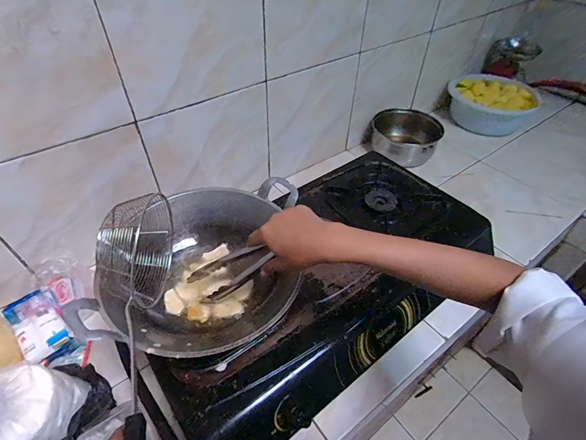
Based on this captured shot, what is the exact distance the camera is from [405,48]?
1.080 metres

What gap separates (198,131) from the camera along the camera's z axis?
2.447 feet

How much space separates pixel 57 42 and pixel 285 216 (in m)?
0.439

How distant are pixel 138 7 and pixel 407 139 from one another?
0.897 m

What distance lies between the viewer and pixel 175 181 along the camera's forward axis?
0.767 metres

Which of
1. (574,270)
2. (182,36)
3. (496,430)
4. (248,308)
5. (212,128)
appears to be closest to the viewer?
(248,308)

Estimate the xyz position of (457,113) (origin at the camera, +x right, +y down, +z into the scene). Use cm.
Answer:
(59.3, -38.5, 124.0)

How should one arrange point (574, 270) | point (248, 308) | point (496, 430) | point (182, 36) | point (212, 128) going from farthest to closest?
1. point (496, 430)
2. point (574, 270)
3. point (212, 128)
4. point (182, 36)
5. point (248, 308)

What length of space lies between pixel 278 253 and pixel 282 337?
20.2 cm

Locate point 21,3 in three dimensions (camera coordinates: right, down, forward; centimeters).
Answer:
(-36.7, -29.1, 44.7)

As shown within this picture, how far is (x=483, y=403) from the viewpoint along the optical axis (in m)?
1.305

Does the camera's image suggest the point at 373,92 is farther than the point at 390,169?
Yes

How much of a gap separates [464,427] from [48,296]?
1412 millimetres

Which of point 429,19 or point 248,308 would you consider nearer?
point 248,308

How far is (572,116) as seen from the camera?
131.6 centimetres

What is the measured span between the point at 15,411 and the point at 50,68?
48.5 cm

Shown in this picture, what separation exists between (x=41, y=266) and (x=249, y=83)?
577 mm

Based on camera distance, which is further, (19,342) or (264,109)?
(264,109)

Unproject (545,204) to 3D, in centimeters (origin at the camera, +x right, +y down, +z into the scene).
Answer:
(74.6, -4.5, 101.9)

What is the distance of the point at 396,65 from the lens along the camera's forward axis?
1.171 m

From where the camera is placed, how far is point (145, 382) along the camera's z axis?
53.3 centimetres

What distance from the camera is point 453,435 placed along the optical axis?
1.231 m

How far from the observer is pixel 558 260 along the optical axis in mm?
995
